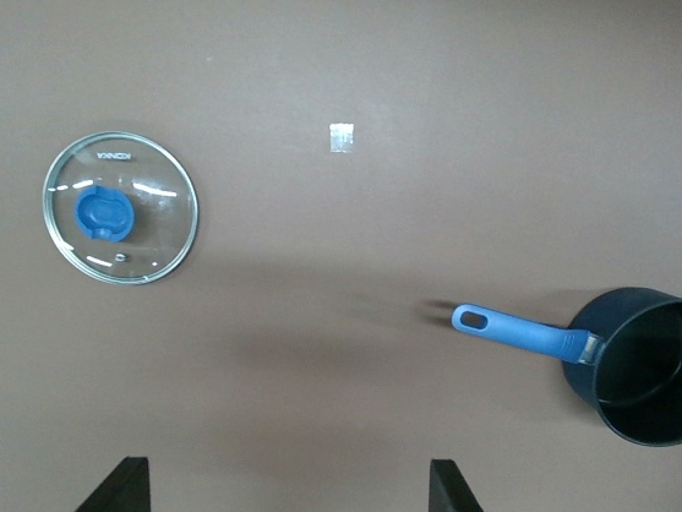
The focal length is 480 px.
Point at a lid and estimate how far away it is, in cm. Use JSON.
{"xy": [120, 207], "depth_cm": 48.8}
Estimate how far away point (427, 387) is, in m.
0.59
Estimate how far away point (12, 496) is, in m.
0.61
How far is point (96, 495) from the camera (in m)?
0.12
